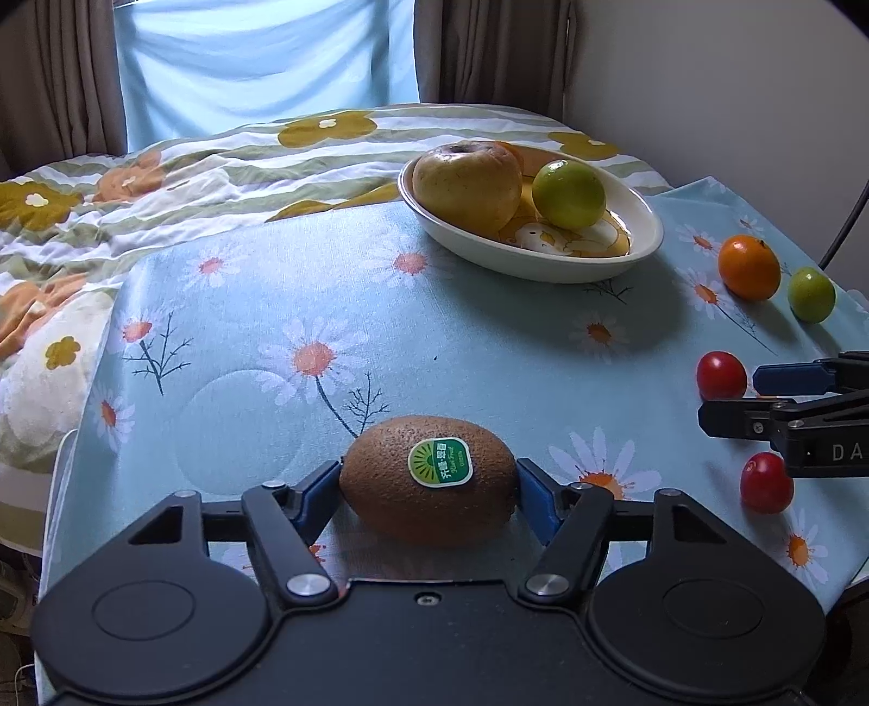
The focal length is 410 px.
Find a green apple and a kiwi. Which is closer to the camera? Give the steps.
Green apple: at (568, 194), depth ≈ 25.1 cm
Kiwi: at (451, 516), depth ≈ 12.2 cm
Compare the depths: 12.2 < 25.1
Answer: kiwi
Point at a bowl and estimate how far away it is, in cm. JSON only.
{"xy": [629, 209], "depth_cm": 28.7}
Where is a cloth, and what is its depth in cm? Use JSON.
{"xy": [291, 332], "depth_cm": 21.7}
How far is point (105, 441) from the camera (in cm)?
15.3
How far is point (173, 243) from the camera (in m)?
0.62
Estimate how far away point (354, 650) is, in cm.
4.8
